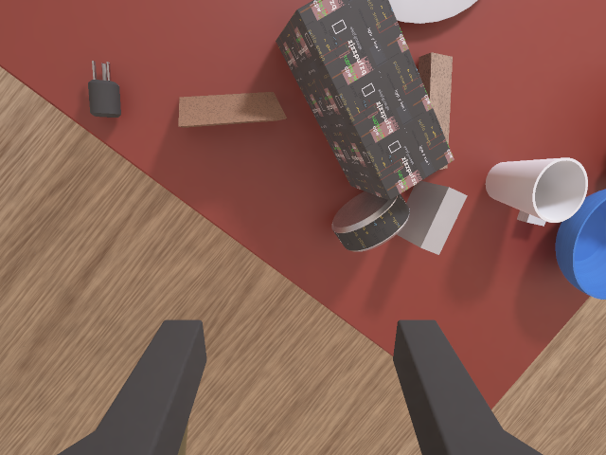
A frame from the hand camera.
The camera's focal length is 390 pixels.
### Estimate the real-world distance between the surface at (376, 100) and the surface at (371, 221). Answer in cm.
11.9 centimeters

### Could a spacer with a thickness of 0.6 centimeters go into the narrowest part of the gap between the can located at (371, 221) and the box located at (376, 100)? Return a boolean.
true

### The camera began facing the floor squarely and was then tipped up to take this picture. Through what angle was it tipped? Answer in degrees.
19°

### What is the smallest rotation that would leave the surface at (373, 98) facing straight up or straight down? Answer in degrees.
0°

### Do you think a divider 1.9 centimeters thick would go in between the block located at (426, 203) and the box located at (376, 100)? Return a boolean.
true

